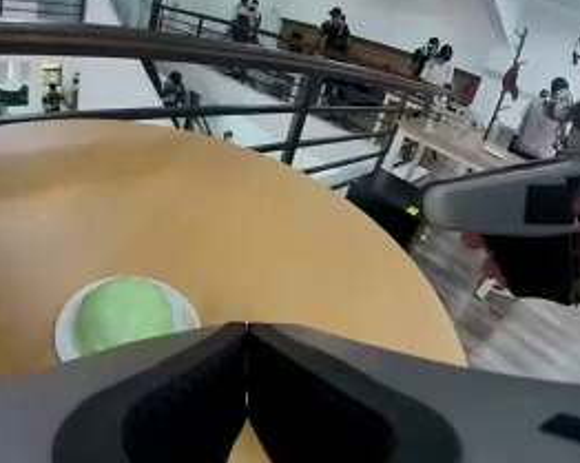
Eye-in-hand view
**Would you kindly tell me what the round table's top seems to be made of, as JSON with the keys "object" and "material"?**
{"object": "round table top", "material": "wood or wood-effect laminate"}

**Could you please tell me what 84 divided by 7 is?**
It is 12.

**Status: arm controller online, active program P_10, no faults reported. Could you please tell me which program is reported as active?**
P_10

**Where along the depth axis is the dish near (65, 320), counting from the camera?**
Roughly 298 millimeters.

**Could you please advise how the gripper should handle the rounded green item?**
Grip it gently from both sides with light pressure, as it may be soft or easily marked.

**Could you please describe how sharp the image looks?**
The image is somewhat soft and blurry, with little fine detail in the background.

